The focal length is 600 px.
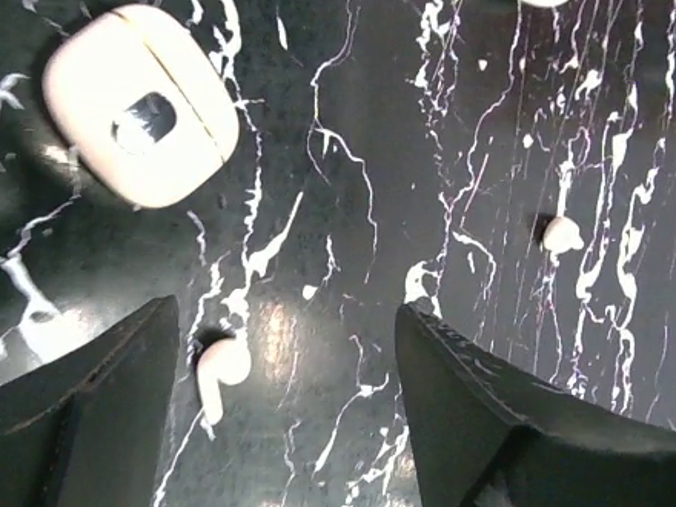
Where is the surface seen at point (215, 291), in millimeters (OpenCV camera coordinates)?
(-43, 13, 208)

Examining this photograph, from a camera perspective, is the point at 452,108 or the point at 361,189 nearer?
the point at 361,189

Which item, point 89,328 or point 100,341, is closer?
point 100,341

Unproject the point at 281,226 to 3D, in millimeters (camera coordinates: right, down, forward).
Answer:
(-21, -10, 219)

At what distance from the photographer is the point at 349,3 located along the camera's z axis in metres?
0.22

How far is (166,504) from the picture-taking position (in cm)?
21.4

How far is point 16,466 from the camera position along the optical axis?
0.199 feet

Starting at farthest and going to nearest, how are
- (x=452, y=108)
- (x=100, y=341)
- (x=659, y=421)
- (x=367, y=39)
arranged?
(x=659, y=421) > (x=452, y=108) > (x=367, y=39) > (x=100, y=341)

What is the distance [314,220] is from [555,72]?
15.2 cm

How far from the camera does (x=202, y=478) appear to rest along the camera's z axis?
22.1 cm

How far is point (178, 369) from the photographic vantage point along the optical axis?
206 millimetres

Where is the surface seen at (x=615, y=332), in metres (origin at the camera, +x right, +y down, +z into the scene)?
(0.168, 0.048, 0.379)

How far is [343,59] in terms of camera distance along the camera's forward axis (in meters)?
0.22

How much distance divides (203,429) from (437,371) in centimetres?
13.5

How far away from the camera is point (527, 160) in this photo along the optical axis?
0.969 feet

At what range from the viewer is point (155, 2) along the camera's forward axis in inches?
6.91

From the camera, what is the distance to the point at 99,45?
0.495 feet

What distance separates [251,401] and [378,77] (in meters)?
0.13

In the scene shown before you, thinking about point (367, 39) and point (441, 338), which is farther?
point (367, 39)

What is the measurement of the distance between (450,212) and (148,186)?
0.484ft

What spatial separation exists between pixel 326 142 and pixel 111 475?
154 mm

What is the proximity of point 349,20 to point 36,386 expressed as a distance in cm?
17.6

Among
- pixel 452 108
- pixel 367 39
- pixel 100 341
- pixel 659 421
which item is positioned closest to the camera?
pixel 100 341
